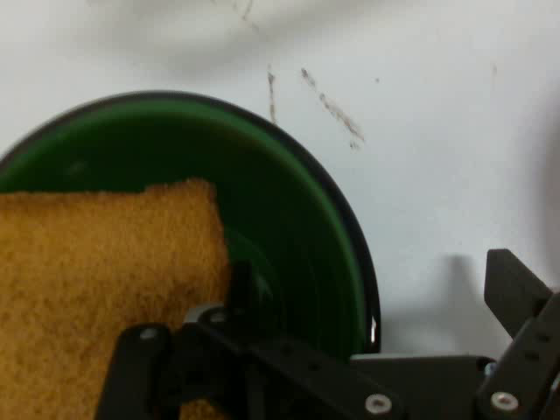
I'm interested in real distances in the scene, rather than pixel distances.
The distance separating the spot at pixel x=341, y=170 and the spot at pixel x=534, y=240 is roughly 7 centimetres.
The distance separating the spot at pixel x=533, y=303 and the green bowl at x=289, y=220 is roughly 8 centimetres.
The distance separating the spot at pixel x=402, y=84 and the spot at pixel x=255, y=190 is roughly 7 centimetres.
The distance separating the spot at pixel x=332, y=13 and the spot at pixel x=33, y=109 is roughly 14 centimetres.
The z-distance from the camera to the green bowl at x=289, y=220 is 18 centimetres.
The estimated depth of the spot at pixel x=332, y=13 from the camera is 22 centimetres.
